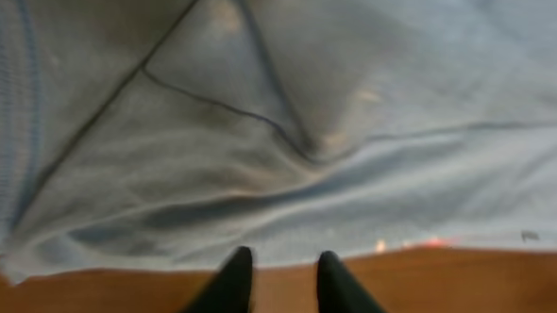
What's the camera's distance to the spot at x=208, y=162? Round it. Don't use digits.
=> Twelve centimetres
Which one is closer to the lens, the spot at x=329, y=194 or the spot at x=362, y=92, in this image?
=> The spot at x=362, y=92
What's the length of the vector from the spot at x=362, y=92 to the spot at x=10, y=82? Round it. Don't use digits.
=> Eleven centimetres
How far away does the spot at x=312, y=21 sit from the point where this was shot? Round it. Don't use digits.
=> Nine centimetres
